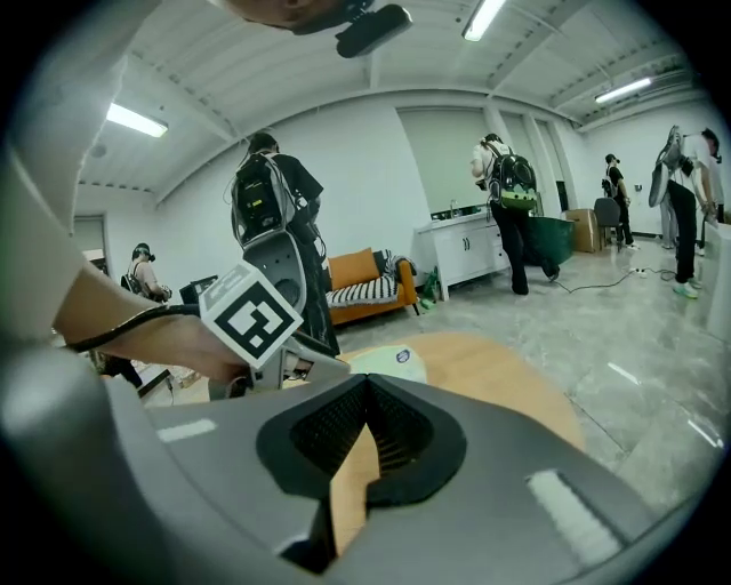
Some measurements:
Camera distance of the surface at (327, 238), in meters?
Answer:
2.055
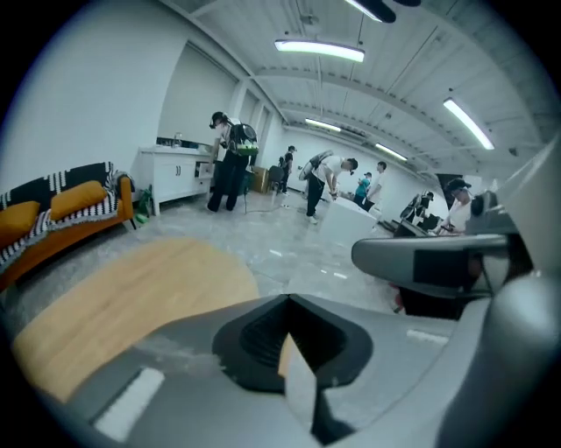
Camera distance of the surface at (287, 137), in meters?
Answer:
4.739
